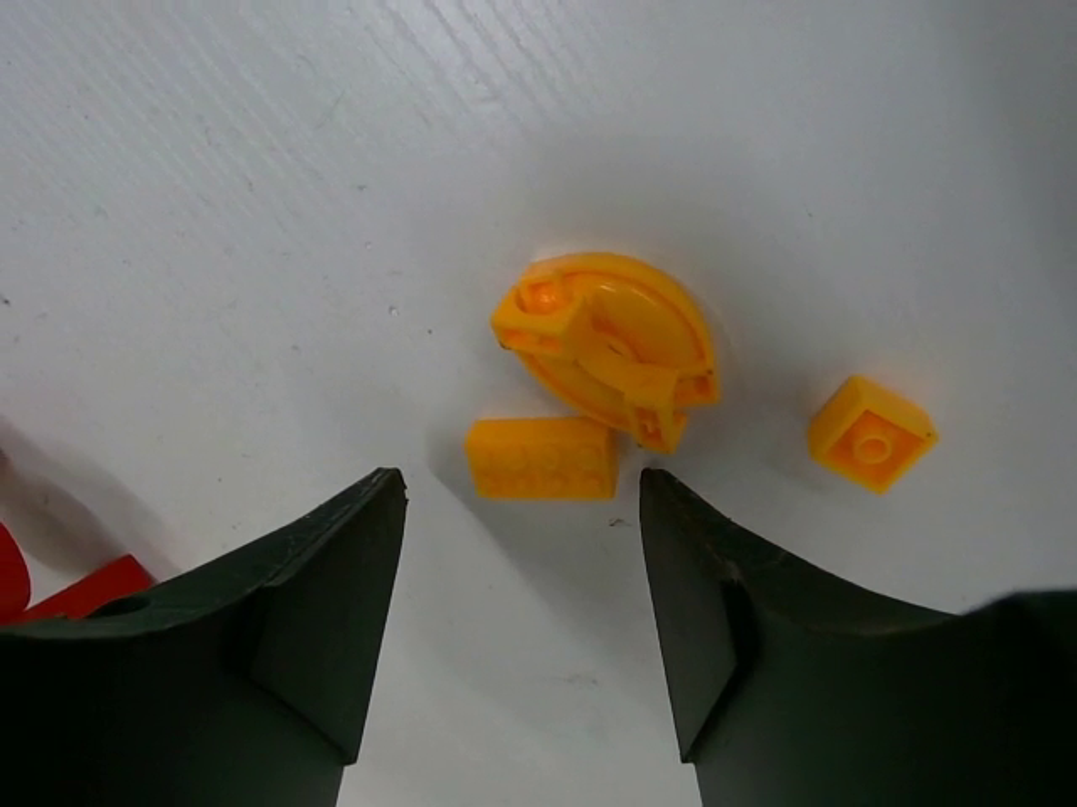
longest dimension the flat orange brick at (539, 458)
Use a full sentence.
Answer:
The span of the flat orange brick at (539, 458) along its longest direction is 3.4 cm.
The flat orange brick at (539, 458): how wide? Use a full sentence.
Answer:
The real width of the flat orange brick at (539, 458) is roughly 1.8 cm.
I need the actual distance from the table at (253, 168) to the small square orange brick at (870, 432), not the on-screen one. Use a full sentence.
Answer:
From the table to the small square orange brick at (870, 432) it is 13.0 cm.
